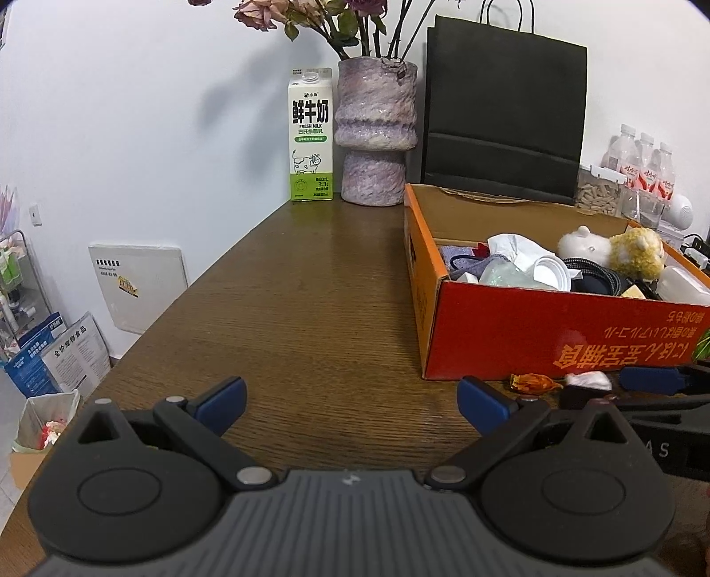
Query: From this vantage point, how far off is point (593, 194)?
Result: 43.8 centimetres.
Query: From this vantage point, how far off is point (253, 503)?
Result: 4.9 centimetres.
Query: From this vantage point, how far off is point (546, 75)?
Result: 36.0 centimetres.
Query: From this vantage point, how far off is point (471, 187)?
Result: 48.0 centimetres.
